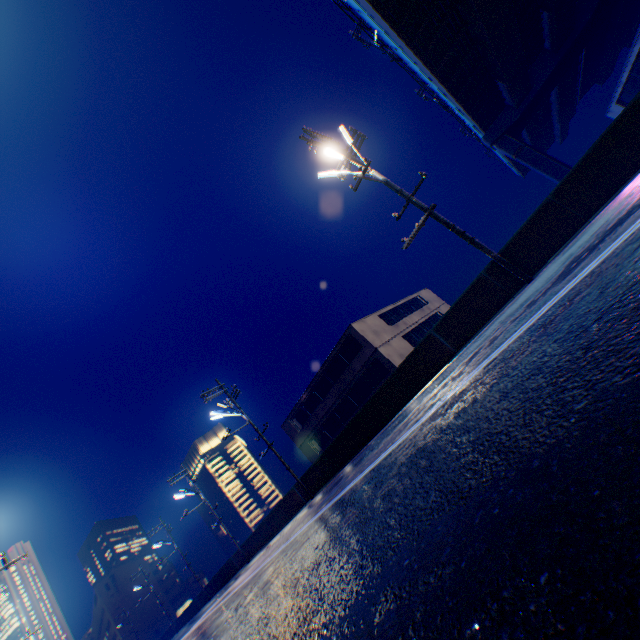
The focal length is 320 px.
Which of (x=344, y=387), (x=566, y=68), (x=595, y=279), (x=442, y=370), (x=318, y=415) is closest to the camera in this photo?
(x=595, y=279)

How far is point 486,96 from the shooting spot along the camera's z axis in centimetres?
3180

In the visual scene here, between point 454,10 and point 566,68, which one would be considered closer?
point 454,10

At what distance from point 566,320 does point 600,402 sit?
1.66 m

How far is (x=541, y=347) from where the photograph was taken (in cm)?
250

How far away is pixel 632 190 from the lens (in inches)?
246

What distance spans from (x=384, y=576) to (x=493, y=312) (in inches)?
442

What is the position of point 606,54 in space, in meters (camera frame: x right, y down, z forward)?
(49.69, -46.05, 55.50)

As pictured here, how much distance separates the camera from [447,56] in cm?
2291

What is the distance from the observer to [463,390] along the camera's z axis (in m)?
4.03

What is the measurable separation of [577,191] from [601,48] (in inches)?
2871

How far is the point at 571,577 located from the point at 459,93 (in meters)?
35.8

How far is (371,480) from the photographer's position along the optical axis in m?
4.49

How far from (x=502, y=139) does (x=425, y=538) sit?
48330mm

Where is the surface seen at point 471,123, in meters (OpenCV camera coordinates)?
(17.15, -22.24, 36.22)

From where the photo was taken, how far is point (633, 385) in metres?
1.08

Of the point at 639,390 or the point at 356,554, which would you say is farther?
the point at 356,554

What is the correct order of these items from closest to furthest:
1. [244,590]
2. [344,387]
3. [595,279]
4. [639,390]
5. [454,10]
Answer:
[639,390], [595,279], [244,590], [454,10], [344,387]

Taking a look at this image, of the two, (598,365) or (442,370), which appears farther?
(442,370)

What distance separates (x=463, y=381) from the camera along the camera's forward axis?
15.4 feet

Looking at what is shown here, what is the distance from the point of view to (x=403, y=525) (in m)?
1.89

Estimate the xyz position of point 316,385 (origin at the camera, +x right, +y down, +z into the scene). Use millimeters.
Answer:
(-350, 6556, 32031)

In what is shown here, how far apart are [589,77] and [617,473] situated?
301 feet
